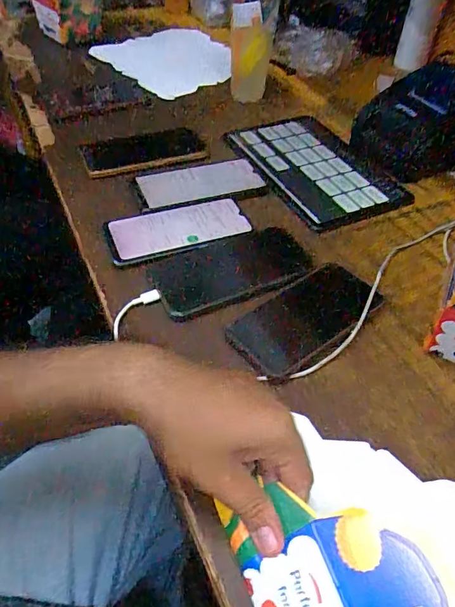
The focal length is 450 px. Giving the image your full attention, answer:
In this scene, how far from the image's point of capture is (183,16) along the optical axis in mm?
975

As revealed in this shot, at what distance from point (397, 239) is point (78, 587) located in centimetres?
49.6

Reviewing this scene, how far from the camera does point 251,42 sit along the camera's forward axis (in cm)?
74.6

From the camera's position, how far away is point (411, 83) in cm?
64.6

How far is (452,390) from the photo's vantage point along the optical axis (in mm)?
414

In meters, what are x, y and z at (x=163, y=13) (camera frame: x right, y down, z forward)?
(-0.141, -0.637, 0.989)

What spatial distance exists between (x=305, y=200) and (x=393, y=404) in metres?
0.29

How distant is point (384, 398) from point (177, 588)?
0.831 ft

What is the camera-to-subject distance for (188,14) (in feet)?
3.22

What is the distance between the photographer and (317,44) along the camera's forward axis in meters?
0.87

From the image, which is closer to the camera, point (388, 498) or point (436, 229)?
point (388, 498)

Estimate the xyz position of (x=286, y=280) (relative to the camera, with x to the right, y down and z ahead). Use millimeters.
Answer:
(62, -24, 475)

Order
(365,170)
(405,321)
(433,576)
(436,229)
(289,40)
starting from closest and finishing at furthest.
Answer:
(433,576), (405,321), (436,229), (365,170), (289,40)

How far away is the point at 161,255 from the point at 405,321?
26.6 centimetres

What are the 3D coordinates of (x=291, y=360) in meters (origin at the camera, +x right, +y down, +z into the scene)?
(0.058, 0.052, 0.407)

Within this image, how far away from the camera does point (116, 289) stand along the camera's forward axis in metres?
0.48

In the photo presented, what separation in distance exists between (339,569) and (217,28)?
103.9 centimetres

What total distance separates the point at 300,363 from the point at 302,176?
318mm

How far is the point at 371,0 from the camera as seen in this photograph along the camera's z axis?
2.664 ft

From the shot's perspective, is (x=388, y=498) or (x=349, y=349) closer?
(x=388, y=498)

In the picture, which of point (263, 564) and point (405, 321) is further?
point (405, 321)

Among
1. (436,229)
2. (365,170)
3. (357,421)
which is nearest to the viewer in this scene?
(357,421)

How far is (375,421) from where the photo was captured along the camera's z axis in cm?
38.9
